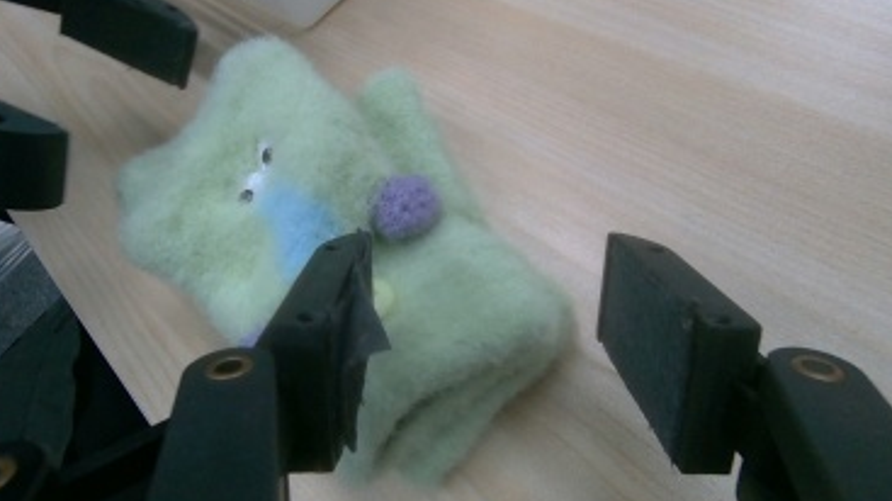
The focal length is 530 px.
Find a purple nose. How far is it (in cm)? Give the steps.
Position in the image: (407, 210)
Opposite edges: (375, 207), (438, 207)
Size in the image = 438 - 375 = 63 px
Real size ~ 1.5 cm
Distance from the camera = focal length * real size / size in the image = 530 * 1.5 / 63 = 12.6 cm
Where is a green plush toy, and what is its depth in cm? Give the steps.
Position in the image: (290, 169)
Opposite edges: (204, 101), (505, 402)
Size in the image = sqrt((505 - 204)**2 + (402 - 101)**2) = 426 px
Real size ~ 11.1 cm
Distance from the camera = focal length * real size / size in the image = 530 * 11.1 / 426 = 13.8 cm
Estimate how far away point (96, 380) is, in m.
0.26
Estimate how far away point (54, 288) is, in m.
1.13
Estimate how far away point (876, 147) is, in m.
0.14
